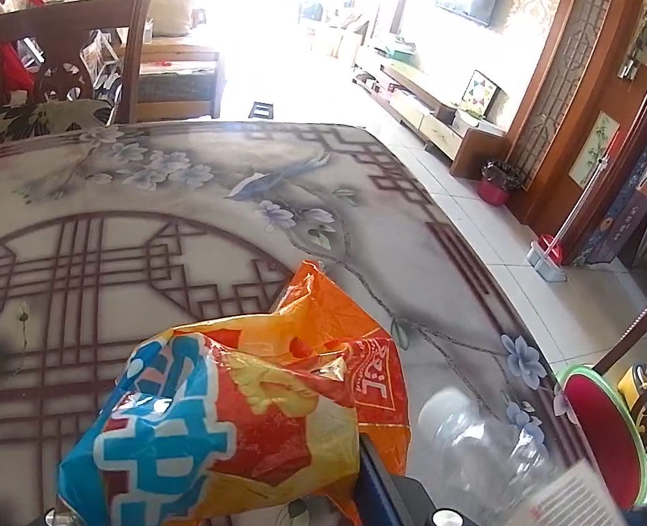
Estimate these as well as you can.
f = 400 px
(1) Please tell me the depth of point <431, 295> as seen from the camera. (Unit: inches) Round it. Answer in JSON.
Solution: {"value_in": 16}
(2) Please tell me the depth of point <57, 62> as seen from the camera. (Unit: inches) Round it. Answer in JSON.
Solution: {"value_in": 28}
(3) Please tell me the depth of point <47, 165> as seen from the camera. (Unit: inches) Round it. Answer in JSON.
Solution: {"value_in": 17}
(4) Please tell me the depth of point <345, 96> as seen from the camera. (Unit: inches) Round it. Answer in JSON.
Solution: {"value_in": 131}
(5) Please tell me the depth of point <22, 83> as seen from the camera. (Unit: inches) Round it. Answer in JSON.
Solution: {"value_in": 29}
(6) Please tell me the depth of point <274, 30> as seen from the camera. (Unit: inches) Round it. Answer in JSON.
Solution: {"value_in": 177}
